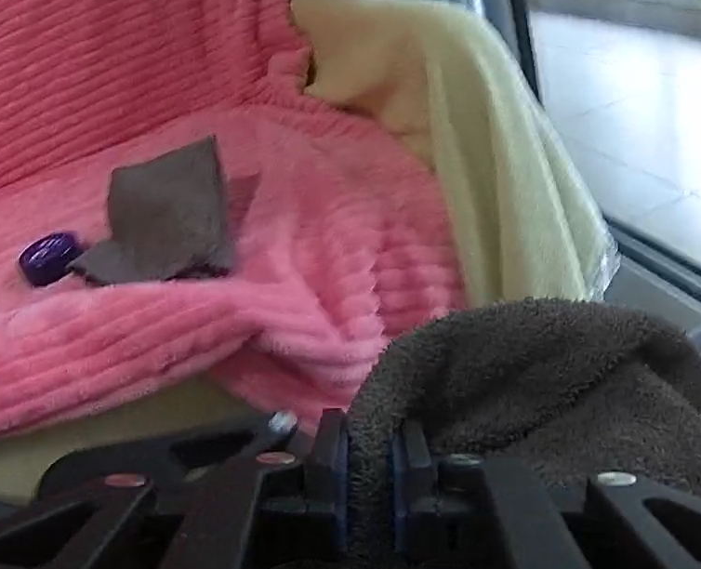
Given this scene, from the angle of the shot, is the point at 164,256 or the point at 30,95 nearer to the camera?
the point at 164,256

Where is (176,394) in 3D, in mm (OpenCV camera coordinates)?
(-135, 86, 524)

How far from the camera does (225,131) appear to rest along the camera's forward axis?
848mm

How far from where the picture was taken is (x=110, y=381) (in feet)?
1.621

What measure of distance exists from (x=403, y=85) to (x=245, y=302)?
0.277 meters

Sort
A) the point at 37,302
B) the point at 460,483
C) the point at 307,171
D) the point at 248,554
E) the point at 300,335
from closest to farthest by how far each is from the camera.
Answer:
the point at 248,554
the point at 460,483
the point at 300,335
the point at 37,302
the point at 307,171

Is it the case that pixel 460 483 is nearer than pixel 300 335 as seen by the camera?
Yes

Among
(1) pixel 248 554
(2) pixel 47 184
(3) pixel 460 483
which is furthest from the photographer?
(2) pixel 47 184

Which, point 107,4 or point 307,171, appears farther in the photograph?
point 107,4

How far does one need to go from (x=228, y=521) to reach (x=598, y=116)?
6.538ft

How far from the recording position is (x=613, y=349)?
14.4 cm

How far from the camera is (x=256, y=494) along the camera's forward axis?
86mm

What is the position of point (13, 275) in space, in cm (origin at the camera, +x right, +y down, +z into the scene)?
(-34.2, -0.7, 64.8)

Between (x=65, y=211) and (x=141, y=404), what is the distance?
344 millimetres

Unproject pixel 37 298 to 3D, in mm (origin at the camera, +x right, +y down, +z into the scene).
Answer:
(-285, 15, 589)

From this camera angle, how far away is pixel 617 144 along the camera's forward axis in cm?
170.9

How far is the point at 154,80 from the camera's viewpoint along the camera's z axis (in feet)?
2.992

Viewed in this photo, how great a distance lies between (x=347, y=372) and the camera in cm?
51.7

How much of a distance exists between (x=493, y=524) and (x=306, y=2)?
0.865 meters

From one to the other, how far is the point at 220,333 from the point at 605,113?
170.8cm

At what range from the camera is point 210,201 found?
0.603 metres

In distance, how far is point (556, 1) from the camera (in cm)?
282.0

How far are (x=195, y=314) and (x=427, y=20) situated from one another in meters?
0.309
